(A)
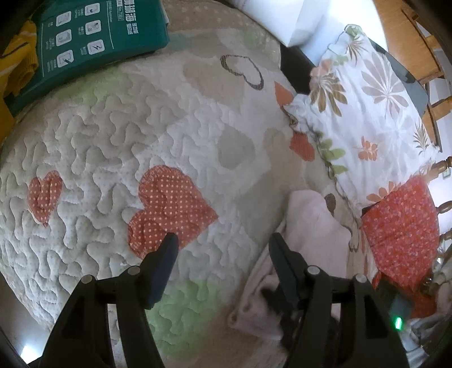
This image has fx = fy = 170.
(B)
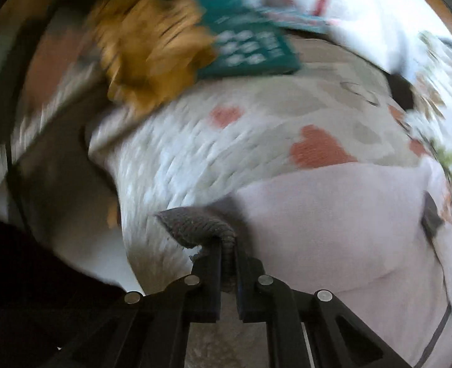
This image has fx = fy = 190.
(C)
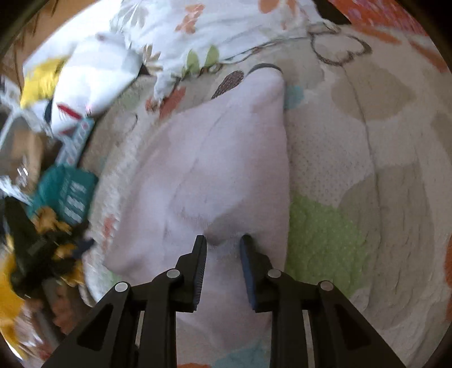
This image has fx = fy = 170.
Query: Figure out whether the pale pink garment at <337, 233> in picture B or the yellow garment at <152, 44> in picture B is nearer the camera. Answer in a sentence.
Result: The pale pink garment is in front.
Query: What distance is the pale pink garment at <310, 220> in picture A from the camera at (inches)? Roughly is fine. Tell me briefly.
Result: Looks like 10 inches.
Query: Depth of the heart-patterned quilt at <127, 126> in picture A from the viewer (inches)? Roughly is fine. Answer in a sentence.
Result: It's roughly 6 inches from the lens.
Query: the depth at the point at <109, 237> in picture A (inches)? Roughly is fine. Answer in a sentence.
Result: It's roughly 5 inches from the lens.
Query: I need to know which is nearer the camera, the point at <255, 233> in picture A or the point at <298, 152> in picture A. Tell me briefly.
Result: Should be the point at <255, 233> in picture A.
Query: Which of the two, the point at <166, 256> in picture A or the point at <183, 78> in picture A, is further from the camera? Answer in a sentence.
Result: The point at <183, 78> in picture A is farther.
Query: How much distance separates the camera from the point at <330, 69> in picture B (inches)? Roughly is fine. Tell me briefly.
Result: Roughly 16 inches from the viewpoint.
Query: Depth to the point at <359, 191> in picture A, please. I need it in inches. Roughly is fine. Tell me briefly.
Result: Somewhere near 15 inches.
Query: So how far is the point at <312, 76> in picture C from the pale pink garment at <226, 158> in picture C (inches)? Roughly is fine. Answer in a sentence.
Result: I get 6 inches.
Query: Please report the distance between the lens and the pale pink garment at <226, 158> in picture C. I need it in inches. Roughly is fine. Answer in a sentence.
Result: It's about 5 inches away.
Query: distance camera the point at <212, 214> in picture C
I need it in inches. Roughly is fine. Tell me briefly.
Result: Roughly 5 inches from the viewpoint.
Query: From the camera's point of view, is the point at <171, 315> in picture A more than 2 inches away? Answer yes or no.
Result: yes
